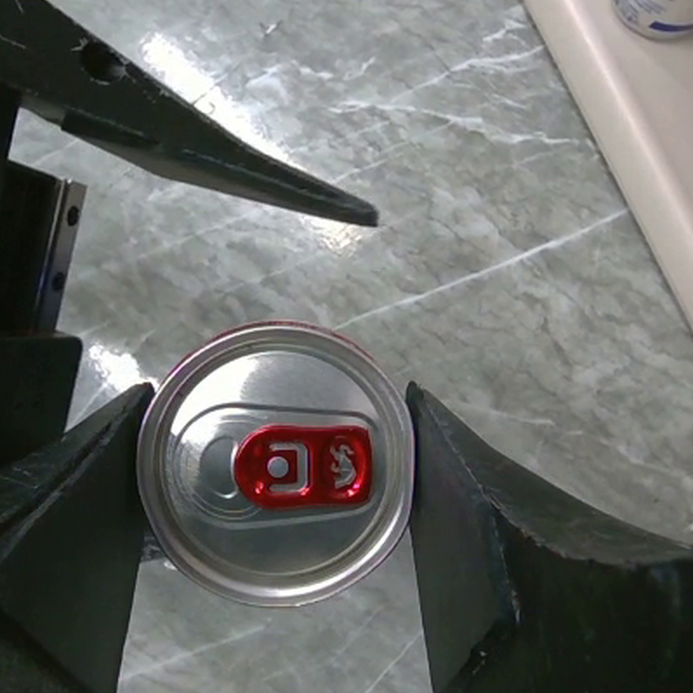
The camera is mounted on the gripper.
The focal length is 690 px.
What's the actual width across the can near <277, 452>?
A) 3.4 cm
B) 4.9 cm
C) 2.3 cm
B
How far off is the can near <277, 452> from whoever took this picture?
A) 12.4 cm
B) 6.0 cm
A
